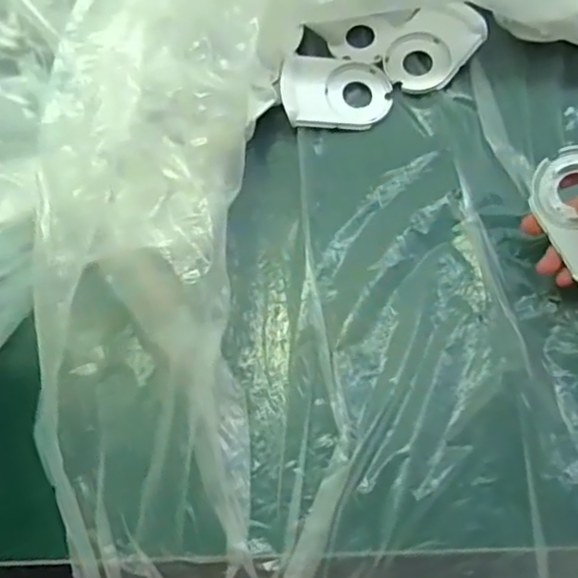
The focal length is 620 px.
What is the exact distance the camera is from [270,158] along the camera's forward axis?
1.530ft

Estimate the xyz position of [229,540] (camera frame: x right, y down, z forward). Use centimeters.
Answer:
(-3.3, 14.5, 37.4)

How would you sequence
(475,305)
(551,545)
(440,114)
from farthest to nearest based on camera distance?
(440,114) > (475,305) > (551,545)

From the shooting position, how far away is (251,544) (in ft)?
1.223

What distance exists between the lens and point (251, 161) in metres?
0.460

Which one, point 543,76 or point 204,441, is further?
point 543,76

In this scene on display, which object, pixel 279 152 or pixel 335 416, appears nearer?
pixel 335 416

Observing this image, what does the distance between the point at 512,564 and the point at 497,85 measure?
1.103 feet

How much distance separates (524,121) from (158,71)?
0.265 m

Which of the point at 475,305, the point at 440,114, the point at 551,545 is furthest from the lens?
the point at 440,114

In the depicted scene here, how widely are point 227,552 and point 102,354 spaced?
0.141 metres

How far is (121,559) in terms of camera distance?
38.0cm

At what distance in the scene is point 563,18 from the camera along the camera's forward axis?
42.0 centimetres

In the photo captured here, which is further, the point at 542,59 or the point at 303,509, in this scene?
the point at 542,59

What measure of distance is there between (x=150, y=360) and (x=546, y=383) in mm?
243

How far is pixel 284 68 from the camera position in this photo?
1.511 ft

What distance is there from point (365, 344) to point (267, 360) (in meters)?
0.066

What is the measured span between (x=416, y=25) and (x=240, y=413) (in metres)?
0.325

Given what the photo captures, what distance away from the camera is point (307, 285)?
41.1cm

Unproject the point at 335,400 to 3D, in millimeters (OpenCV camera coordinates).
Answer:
(30, 70, 393)

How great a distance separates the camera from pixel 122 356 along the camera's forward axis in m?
0.396

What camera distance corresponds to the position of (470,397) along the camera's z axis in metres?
0.378

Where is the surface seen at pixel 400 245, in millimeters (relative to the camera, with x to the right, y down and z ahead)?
(76, -30, 417)
